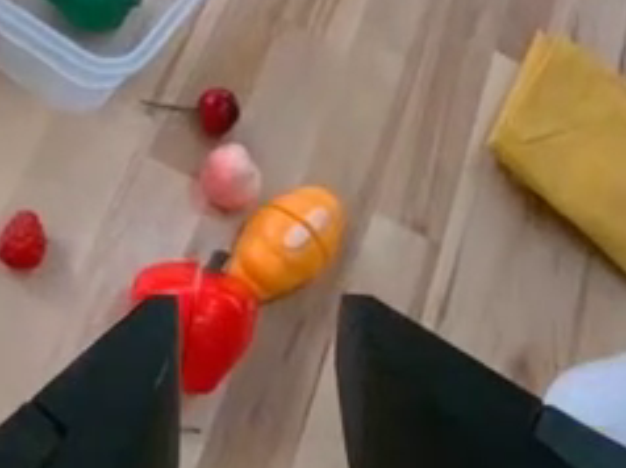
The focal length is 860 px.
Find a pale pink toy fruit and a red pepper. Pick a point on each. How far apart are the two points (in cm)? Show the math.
Pale pink toy fruit: at (227, 169), depth ≈ 42.5 cm
Red pepper: at (216, 298), depth ≈ 37.4 cm
Offset across the image ≈ 5.8 cm
Depth offset = 42.5 - 37.4 = 5.1 cm
Straight-line distance = √(offset across the image² + depth offset²) = √(5.8² + 5.1²) = 7.7 cm
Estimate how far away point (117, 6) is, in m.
0.431
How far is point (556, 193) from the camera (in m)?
0.486
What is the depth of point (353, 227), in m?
0.461
